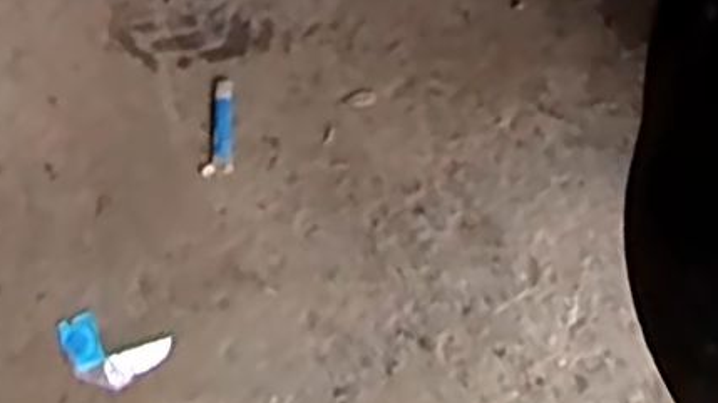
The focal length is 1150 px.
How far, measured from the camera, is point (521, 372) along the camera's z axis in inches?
18.81

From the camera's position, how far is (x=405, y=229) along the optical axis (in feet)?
1.63

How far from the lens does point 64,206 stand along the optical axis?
0.49 m

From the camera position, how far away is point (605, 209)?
1.659ft

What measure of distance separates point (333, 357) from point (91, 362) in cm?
10.0

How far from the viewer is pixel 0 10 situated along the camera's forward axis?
52.6cm

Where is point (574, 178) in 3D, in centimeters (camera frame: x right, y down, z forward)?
(9.4, -1.0, 50.9)

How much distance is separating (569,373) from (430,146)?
11.4 centimetres

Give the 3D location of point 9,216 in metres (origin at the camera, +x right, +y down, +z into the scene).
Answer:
(-0.151, 0.007, 0.491)

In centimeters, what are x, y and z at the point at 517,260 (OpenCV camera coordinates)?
(6.8, 2.5, 49.6)

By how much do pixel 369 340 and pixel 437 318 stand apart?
0.100 ft

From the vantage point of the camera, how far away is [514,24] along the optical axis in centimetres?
53.2

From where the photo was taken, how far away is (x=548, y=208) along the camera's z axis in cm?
50.5

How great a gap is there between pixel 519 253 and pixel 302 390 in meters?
0.11

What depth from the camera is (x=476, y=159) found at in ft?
1.67

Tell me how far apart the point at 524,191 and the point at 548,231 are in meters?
0.02

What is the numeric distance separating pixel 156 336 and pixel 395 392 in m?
0.10

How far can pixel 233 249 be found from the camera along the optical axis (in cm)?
49.1

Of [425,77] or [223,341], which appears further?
[425,77]
